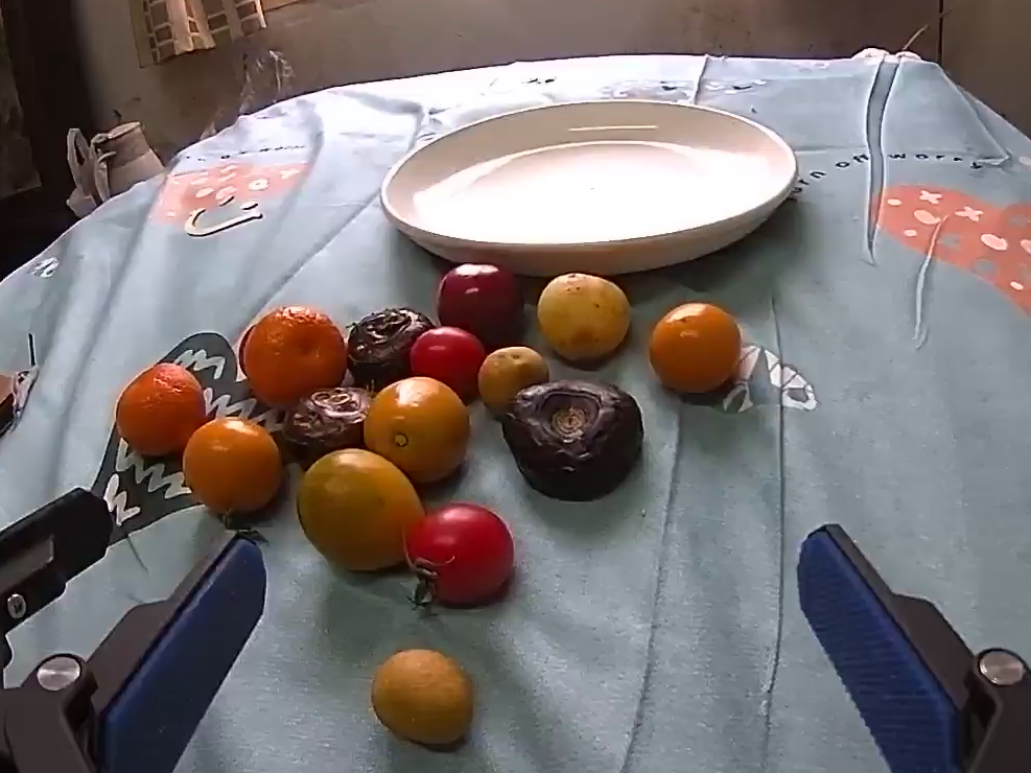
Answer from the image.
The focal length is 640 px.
- Could you tell me the width of the small yellow fruit at (580, 312)?
[A] 14 mm
[B] 23 mm
[C] 38 mm
- [C]
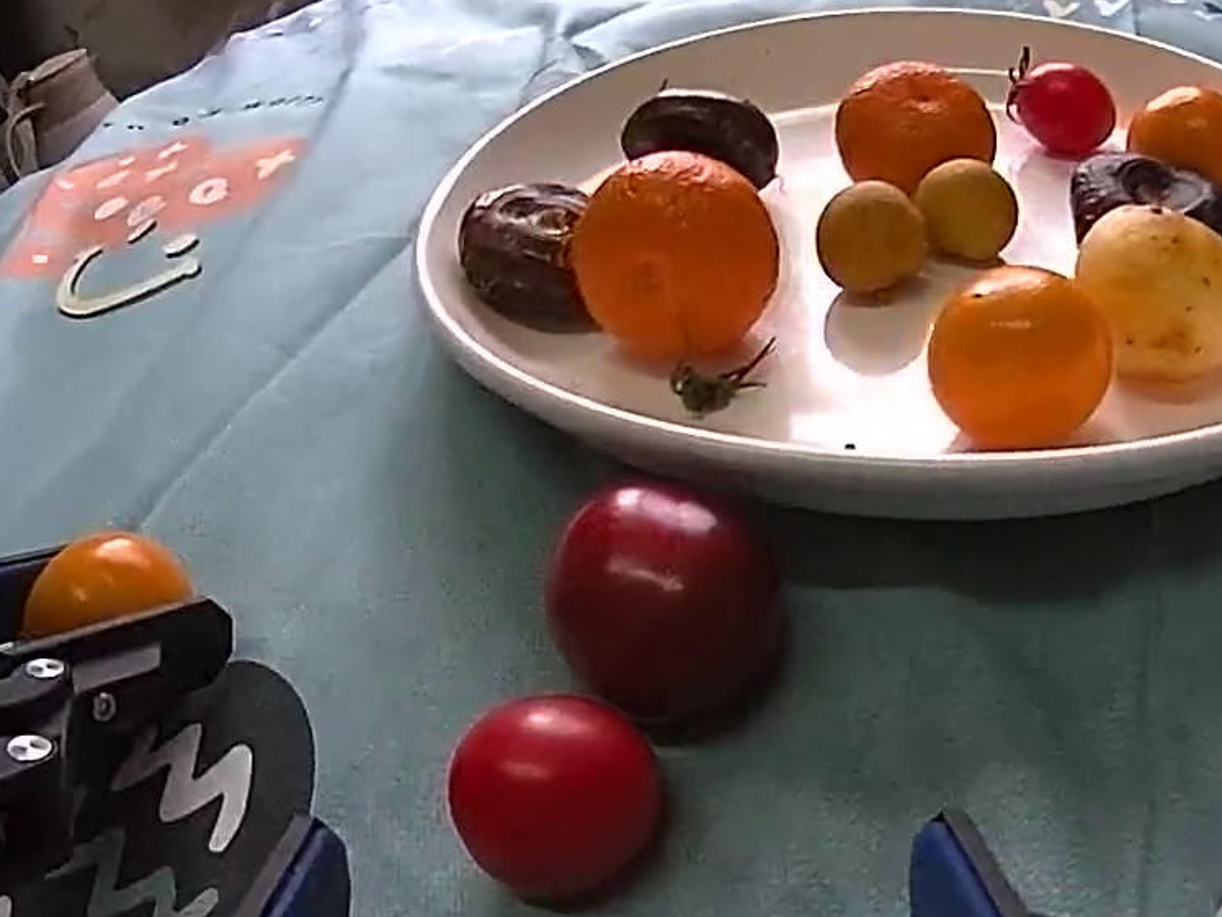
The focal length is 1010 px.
- Could you tell me the width of the red tomato at (553, 787)?
[A] 52 mm
[B] 30 mm
[C] 89 mm
- [B]
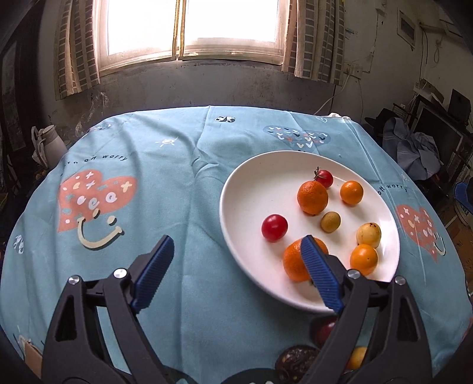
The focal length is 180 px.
- Could you tell me the width of the red cherry tomato at (275, 224)?
[A] 30 mm
[B] 52 mm
[C] 90 mm
- [A]
